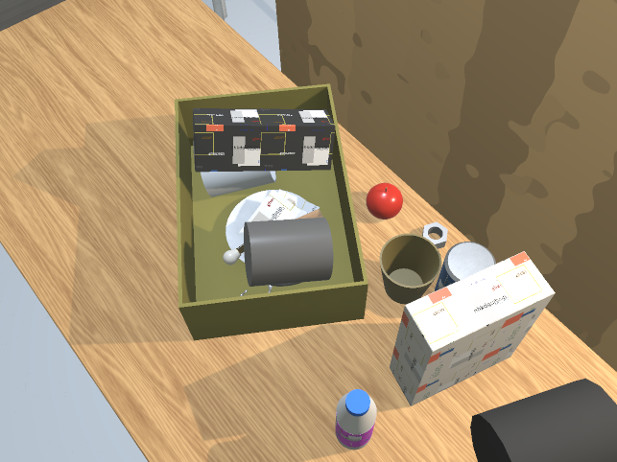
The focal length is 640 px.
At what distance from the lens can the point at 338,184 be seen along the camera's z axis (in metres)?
1.084

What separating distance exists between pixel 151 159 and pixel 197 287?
27.7cm

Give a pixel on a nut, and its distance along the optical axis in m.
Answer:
[437, 230], 1.051 m

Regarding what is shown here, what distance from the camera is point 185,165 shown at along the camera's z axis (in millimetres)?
1066

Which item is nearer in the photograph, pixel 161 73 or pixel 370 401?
pixel 370 401

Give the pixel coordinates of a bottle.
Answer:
(355, 419)

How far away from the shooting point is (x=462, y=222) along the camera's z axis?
169.5 centimetres

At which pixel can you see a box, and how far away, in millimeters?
[262,139], 951 millimeters

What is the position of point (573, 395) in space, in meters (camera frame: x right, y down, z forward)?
(0.242, 0.150, 0.578)

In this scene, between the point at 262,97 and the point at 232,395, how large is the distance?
48.8cm

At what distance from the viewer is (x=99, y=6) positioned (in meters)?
1.369

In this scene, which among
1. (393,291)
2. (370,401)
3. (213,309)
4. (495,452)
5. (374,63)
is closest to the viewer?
(495,452)

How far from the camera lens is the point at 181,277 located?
2.931 ft

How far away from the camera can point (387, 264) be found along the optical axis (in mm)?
987

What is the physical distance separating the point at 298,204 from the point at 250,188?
12.4 centimetres

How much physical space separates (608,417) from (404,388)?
0.376 meters

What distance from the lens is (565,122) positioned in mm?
1192

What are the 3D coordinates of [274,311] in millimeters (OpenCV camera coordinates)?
(-48, 115, 918)

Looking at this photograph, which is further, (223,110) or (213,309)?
(223,110)

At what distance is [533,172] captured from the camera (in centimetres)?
134.9
